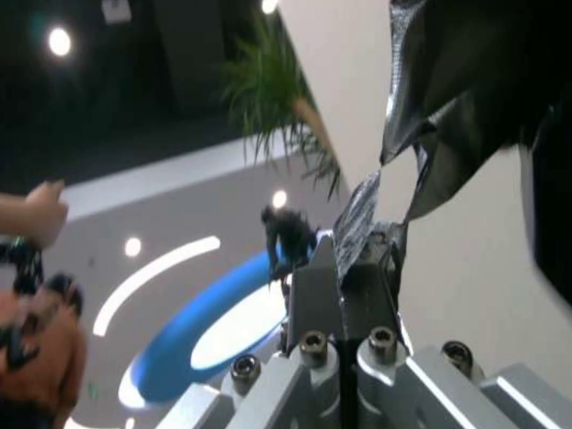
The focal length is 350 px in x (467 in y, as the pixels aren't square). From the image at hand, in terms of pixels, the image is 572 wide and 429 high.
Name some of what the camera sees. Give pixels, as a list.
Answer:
- trash bag (507,70)

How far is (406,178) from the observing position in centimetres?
56.7

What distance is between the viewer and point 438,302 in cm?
53.3

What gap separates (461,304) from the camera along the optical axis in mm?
479

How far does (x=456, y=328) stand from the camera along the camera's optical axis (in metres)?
0.50

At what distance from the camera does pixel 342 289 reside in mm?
117

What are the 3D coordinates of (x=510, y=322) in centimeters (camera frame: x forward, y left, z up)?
(39.9, -26.9, -9.7)

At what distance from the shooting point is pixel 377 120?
1.982 ft

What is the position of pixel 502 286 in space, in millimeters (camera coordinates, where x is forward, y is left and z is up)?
(401, -260, -65)

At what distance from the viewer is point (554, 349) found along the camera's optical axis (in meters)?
0.35

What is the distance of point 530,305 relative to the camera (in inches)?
14.47
